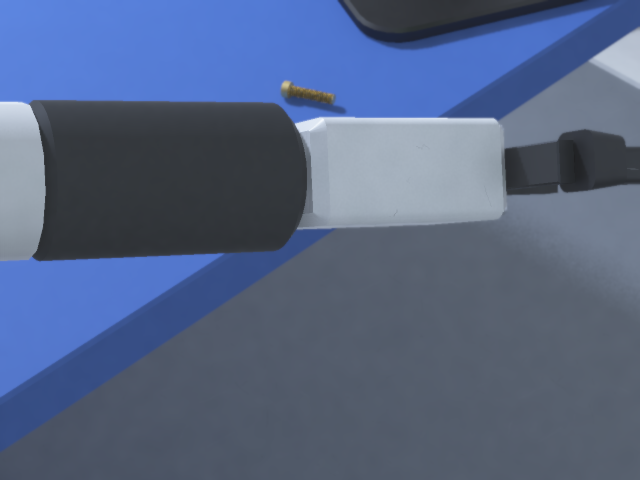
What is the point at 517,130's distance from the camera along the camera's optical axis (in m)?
2.14

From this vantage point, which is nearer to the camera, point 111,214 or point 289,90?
point 111,214

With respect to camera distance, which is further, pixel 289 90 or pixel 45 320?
pixel 289 90

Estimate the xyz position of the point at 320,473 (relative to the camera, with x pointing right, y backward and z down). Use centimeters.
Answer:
(0.1, -163.3, 28.2)

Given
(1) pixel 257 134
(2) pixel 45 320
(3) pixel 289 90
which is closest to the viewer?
(1) pixel 257 134

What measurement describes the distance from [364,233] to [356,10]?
1184 millimetres

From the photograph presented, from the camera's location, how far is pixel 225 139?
1.197 feet

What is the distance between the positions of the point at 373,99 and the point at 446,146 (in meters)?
0.35

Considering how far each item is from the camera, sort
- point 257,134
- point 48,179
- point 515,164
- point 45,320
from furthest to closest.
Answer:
1. point 45,320
2. point 515,164
3. point 257,134
4. point 48,179

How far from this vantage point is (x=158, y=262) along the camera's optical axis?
642 millimetres

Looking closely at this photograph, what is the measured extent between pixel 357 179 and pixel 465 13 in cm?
42.7

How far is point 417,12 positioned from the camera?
784 mm

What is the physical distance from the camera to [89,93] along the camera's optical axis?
751mm

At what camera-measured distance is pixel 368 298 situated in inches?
73.27

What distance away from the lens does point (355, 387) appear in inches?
68.39

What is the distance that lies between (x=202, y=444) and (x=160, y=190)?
135.0 cm

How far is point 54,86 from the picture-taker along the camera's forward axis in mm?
757

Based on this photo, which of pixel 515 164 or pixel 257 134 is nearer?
pixel 257 134

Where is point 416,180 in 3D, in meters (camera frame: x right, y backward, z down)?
(0.027, -0.384, -0.017)

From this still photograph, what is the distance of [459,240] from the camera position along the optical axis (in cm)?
194.6

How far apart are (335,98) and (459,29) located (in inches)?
3.92

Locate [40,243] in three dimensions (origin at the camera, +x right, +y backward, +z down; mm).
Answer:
(-73, -352, 1)

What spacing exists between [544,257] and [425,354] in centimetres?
25.7
